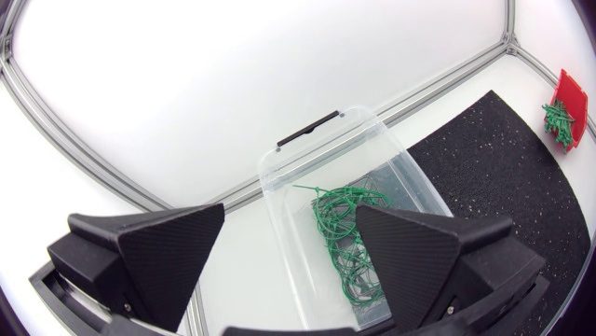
[request] Work out which of pixel (438, 185) and pixel (453, 82) is closer to the camera.
[reply] Pixel (438, 185) is closest.
[request] Next, the distance between pixel (443, 21) and pixel (438, 185). Give it in centimeters.
[reply] That's roughly 40 cm.
[request] Taking depth into account, what's the distance between pixel (439, 79) and pixel (453, 82) in centimeters?
[reply] Close to 5 cm.
